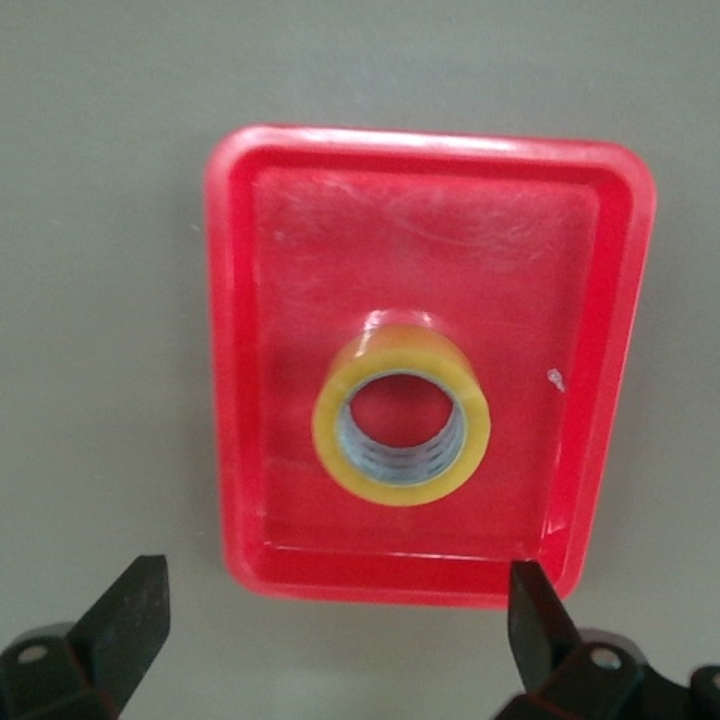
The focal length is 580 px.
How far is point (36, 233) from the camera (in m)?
0.38
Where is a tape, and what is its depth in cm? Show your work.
Pixel: (383, 473)
Edges: (321, 388), (486, 443)
Size in the image = sqrt((486 - 321)^2 + (443 - 388)^2) = 174 px
Real size ≈ 11.0 cm
Distance from the camera = focal length * real size / size in the image = 580 * 11.0 / 174 = 36.7 cm
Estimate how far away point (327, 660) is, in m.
0.50
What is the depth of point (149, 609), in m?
0.14
